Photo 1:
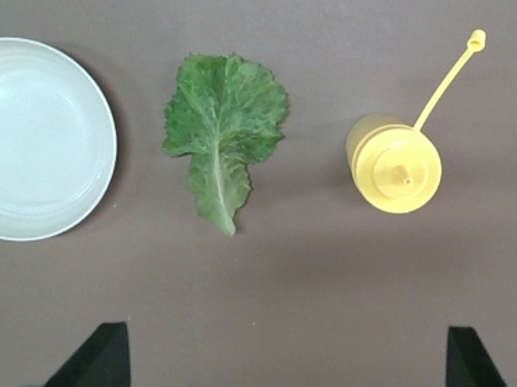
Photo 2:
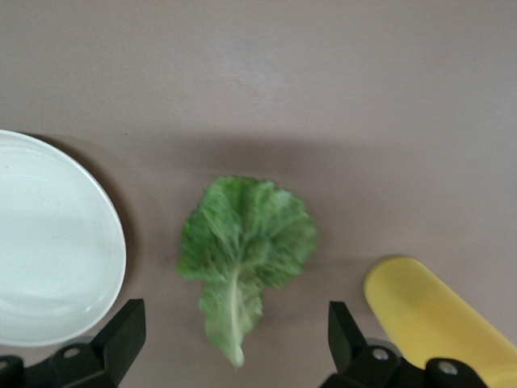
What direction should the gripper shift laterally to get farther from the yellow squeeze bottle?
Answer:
left
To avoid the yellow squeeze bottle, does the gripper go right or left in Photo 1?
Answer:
left
